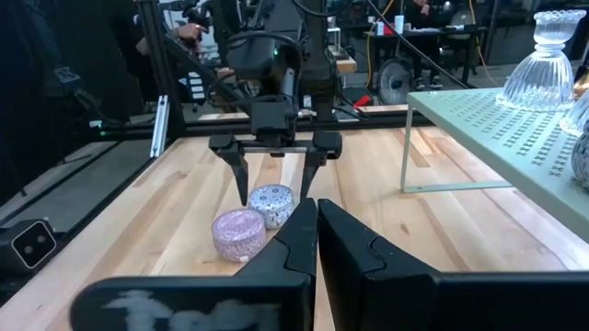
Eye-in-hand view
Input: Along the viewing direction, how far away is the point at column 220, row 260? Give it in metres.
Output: 0.355 m
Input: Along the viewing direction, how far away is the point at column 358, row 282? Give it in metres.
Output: 0.064 m
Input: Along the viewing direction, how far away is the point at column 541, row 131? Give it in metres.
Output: 0.259 m
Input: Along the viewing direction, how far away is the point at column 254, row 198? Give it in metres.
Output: 0.402 m
